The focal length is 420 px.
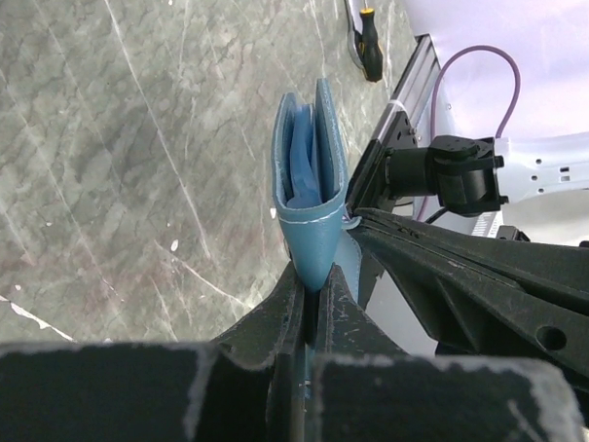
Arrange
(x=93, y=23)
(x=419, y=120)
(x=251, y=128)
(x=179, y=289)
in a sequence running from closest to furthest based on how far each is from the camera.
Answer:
1. (x=93, y=23)
2. (x=179, y=289)
3. (x=251, y=128)
4. (x=419, y=120)

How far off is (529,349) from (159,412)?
158 mm

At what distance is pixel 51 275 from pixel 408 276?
198 mm

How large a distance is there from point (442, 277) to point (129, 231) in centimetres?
20.7

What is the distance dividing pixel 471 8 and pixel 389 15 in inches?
5.75

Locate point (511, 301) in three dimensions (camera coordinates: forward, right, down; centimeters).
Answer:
(14.1, 7.7, 2.8)

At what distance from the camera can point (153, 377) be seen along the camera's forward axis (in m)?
0.033

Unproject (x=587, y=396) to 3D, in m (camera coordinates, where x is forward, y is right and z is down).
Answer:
(0.146, 0.110, 0.066)

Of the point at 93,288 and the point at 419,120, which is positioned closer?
the point at 93,288

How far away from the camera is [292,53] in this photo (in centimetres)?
41.1

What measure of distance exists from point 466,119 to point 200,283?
64.1 centimetres

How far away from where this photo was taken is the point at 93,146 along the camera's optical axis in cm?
26.6

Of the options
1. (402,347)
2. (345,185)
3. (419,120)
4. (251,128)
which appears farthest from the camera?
(419,120)

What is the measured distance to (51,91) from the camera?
24.8 centimetres

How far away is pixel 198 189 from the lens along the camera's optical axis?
32.6 centimetres

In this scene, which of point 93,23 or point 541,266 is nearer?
point 541,266

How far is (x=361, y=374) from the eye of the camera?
0.105 ft

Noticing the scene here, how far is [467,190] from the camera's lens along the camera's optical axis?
455 millimetres

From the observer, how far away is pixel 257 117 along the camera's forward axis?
37.3 cm

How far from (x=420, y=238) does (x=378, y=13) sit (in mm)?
486

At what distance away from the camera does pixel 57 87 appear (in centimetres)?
25.1

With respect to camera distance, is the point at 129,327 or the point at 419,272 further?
the point at 129,327

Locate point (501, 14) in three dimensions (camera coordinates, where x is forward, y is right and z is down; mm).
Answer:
(598, 310, -310)
